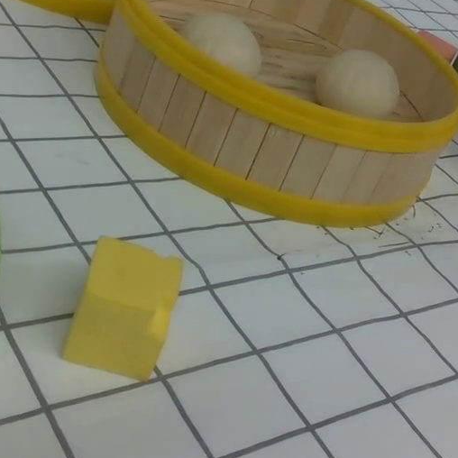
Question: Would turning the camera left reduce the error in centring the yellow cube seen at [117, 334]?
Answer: Yes

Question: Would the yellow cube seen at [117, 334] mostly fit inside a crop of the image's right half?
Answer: No

